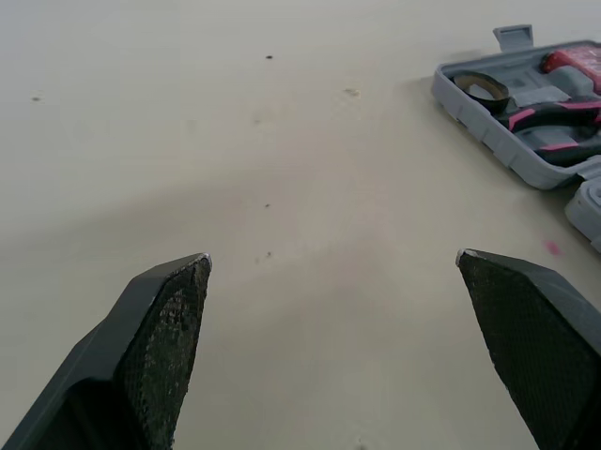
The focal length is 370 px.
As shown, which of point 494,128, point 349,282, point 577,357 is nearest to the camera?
point 577,357

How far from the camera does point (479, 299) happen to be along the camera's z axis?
93 millimetres

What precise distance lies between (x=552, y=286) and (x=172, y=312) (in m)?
0.074

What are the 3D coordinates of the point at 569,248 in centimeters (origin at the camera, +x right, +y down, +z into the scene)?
(13.4, 1.2, 18.8)

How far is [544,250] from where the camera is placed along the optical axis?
18.5 cm

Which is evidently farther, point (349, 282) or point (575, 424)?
point (349, 282)

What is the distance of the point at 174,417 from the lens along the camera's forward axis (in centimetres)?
7.5

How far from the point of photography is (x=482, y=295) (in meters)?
0.091

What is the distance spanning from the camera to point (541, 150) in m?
0.213

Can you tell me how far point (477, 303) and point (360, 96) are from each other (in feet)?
0.599

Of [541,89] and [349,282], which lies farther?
[541,89]

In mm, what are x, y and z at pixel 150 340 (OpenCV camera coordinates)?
(-27, 20, 64)

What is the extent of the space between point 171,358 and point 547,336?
7.0cm

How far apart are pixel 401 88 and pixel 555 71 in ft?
0.430

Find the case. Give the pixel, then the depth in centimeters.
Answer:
(470, 107), 23.5 centimeters

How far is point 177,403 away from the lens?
0.076m

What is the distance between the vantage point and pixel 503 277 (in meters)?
0.081

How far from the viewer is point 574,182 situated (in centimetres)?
21.1
